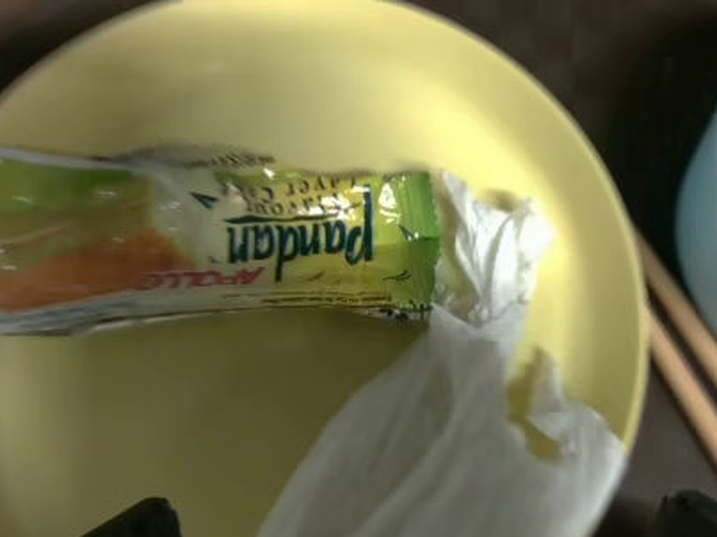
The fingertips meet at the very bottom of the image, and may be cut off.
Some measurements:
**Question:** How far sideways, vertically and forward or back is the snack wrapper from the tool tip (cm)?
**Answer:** 6.6 cm left, 2.0 cm up and 7.4 cm forward, relative to the hand.

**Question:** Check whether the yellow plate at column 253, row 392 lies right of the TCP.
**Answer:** nope

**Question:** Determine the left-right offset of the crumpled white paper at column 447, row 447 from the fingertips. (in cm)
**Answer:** For the crumpled white paper: 0.8 cm right.

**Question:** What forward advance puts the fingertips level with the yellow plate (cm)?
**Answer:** 6.3 cm or so.

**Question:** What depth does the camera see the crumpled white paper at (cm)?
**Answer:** Its depth is about 12.8 cm.

